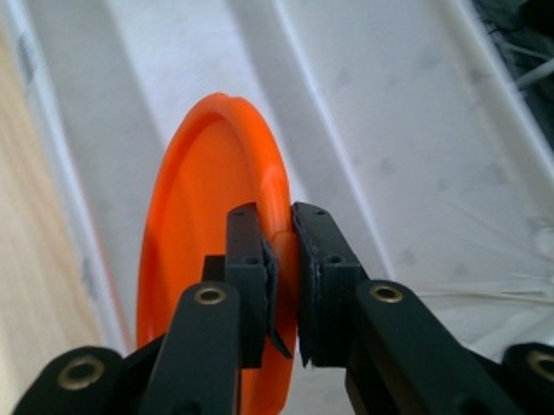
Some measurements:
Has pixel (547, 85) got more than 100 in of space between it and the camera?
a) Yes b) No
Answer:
b
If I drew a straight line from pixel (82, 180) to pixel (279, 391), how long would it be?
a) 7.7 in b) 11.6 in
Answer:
b
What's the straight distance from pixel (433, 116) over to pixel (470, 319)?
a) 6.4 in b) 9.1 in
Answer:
a
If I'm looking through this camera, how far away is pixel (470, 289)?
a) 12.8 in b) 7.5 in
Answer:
a
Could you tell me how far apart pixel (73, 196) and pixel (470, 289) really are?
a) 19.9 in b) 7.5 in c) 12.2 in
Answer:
c
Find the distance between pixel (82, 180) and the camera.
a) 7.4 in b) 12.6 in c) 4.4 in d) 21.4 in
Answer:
b
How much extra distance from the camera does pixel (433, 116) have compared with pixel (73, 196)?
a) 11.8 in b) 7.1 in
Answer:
b
